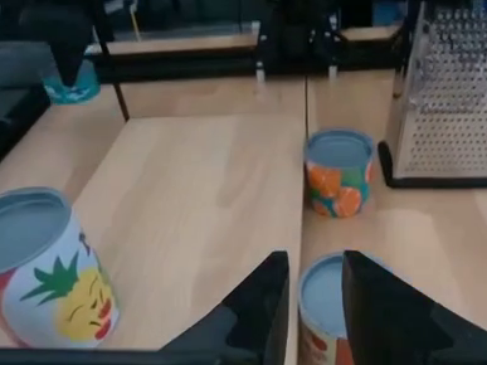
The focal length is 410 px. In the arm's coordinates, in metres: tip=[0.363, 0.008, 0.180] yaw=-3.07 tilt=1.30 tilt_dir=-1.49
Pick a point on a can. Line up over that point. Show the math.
Can: pixel (1, 233)
Where the gripper would land: below the picture
Gap right in the picture ~ -0.161 m
Gap up in the picture ~ 0.088 m
Picture right, in the arm's axes = (cos(yaw), sin(yaw)) = (cos(-3.07), sin(-3.07)) = (-0.997, -0.072)
Picture up, in the arm's axes = (-sin(yaw), cos(yaw)) = (0.072, -0.997)
Move = gap right * picture right + gap up * picture up = -0.161 * (-0.997, -0.072) + 0.088 * (0.072, -0.997) = (0.167, -0.076) m
Goal = tip + move = (0.363, 0.008) + (0.167, -0.076) = (0.530, -0.068) m
Distance to move = sqrt(0.167**2 + (-0.076)**2) = 0.183 m
Already lined up (within 0.02 m)? 0.183 >= 0.02, so no
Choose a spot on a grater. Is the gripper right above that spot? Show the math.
Grater: pixel (477, 45)
Where the gripper would land: below the picture
Gap right in the picture ~ 0.151 m
Gap up in the picture ~ 0.258 m
Picture right, in the arm's axes = (cos(yaw), sin(yaw)) = (cos(-3.07), sin(-3.07)) = (-0.997, -0.072)
Picture up, in the arm's axes = (-sin(yaw), cos(yaw)) = (0.072, -0.997)
Move = gap right * picture right + gap up * picture up = 0.151 * (-0.997, -0.072) + 0.258 * (0.072, -0.997) = (-0.132, -0.268) m
Goal = tip + move = (0.363, 0.008) + (-0.132, -0.268) = (0.231, -0.260) m
Distance to move = sqrt((-0.132)**2 + (-0.268)**2) = 0.299 m
Lined up (within 0.02 m)? 0.299 >= 0.02, so no
